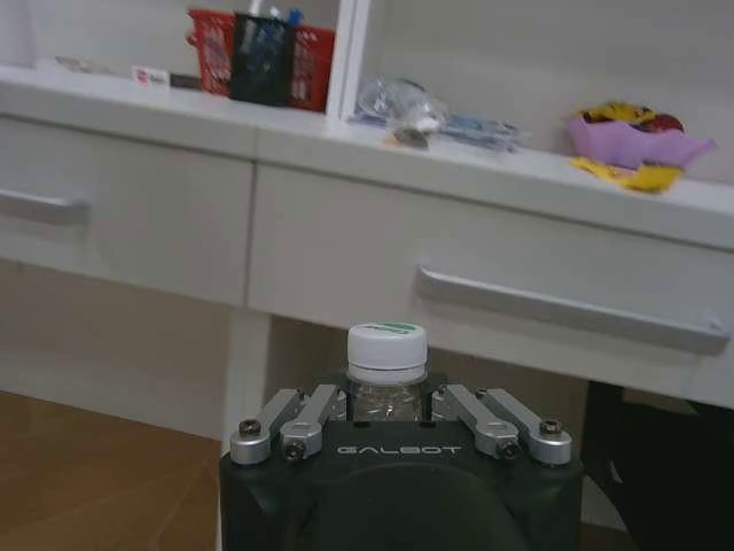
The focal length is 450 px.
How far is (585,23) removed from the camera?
0.716 m

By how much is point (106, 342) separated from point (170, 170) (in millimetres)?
858

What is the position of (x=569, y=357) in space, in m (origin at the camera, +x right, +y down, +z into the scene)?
(0.164, 0.062, 0.352)

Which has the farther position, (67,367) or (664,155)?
(67,367)

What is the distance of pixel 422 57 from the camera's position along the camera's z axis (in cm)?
76.7

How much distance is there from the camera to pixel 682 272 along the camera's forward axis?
1.083ft

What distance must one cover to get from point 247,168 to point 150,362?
33.60 inches

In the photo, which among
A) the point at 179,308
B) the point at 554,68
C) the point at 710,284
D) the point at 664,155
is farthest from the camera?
the point at 179,308

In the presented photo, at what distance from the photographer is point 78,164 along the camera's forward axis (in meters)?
0.358

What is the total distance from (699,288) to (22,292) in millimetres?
1246

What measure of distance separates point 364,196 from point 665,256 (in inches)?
8.95

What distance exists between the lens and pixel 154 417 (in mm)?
1075

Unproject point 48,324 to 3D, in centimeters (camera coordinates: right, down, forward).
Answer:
(-73.4, 10.5, 104.3)

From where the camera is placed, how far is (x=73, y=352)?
3.472 ft

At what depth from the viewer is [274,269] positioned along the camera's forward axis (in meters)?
0.362

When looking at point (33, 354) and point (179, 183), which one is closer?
point (179, 183)

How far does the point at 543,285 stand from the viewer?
344 mm
